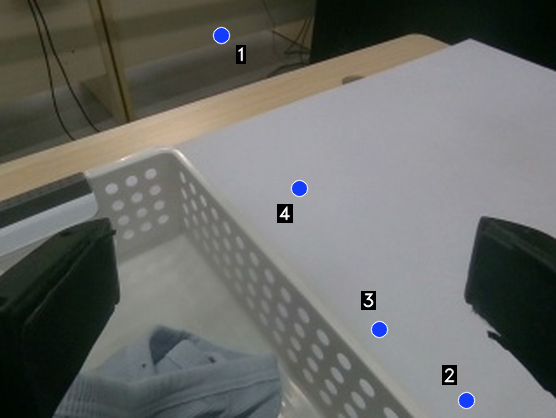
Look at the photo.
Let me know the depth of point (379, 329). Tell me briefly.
Its depth is about 27.7cm.
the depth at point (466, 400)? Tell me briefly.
Close to 24.8cm.
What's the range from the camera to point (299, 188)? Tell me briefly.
I'd estimate 37.6cm.
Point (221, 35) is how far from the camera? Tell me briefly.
It's 159.6cm away.
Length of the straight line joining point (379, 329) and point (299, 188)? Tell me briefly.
It comes to 15.5cm.
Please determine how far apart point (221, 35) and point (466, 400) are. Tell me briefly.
Roughly 164.1cm in a straight line.
